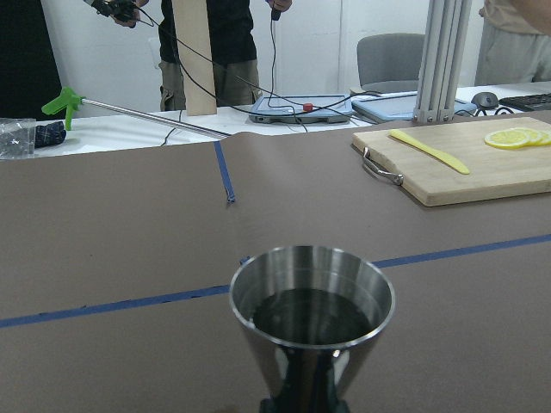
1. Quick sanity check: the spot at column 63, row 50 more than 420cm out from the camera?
no
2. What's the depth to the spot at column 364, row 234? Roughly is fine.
41cm
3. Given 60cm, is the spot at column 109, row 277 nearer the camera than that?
yes
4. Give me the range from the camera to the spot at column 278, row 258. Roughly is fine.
20cm
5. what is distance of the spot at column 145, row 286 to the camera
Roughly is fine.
34cm
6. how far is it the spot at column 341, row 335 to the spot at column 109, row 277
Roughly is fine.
24cm
